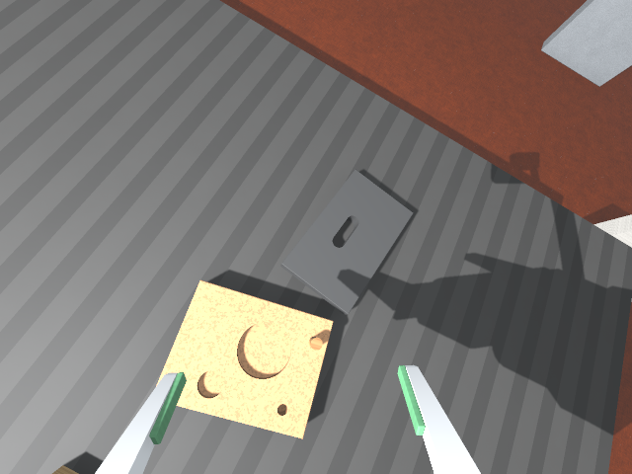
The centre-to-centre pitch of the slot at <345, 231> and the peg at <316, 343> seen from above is 92mm.
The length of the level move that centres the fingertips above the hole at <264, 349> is 10mm.
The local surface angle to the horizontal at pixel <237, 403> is 0 degrees.
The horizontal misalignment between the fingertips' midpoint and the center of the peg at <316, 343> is 26mm.
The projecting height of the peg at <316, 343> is 9mm.
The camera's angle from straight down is 18 degrees.
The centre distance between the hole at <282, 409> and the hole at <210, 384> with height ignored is 51mm.
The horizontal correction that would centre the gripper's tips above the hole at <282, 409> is 42mm.
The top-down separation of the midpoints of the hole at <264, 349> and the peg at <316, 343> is 36mm.
